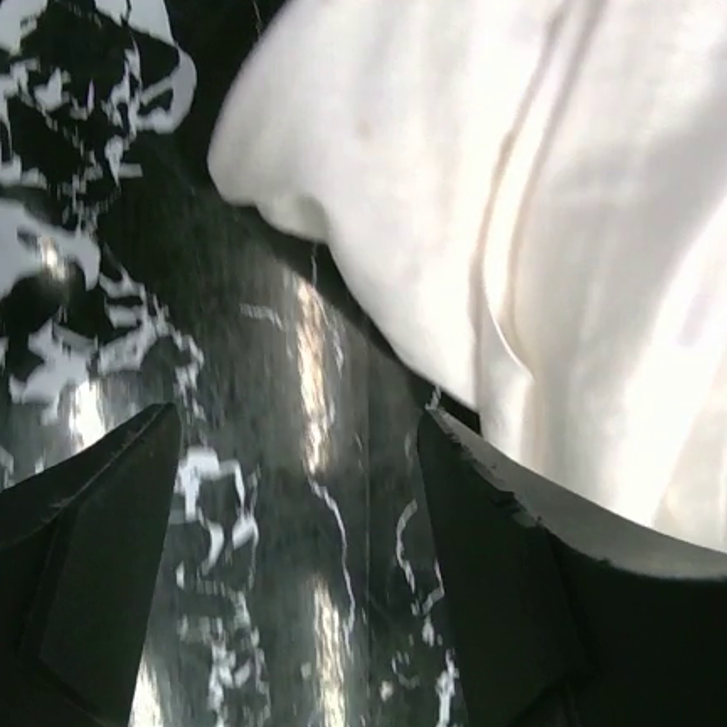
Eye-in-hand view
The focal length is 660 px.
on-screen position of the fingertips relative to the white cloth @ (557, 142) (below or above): below
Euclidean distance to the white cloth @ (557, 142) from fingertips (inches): 4
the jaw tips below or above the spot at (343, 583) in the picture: above
